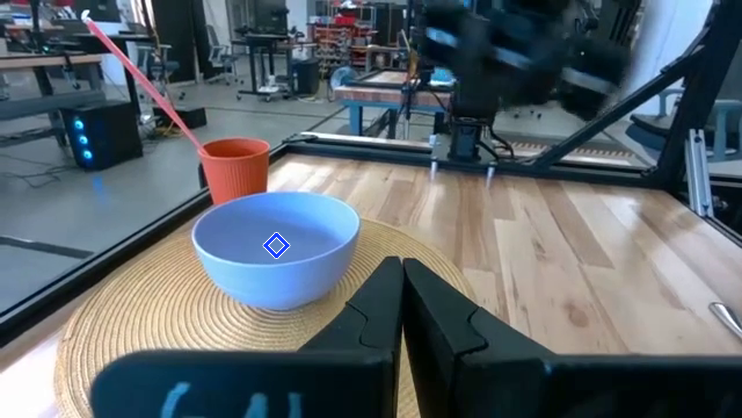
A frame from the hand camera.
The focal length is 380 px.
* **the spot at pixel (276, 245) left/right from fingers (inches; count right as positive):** -4.5
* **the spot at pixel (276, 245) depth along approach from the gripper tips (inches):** 10.6
